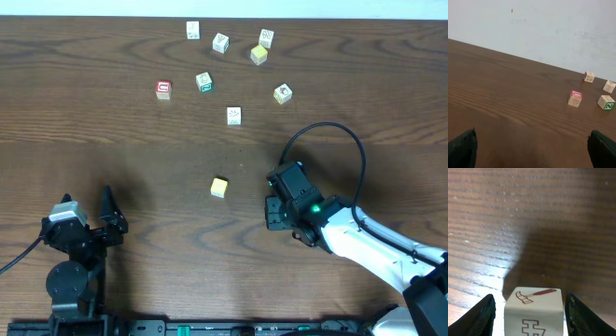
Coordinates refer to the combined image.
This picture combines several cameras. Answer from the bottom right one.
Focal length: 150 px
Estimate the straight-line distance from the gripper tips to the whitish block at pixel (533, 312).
0.02 m
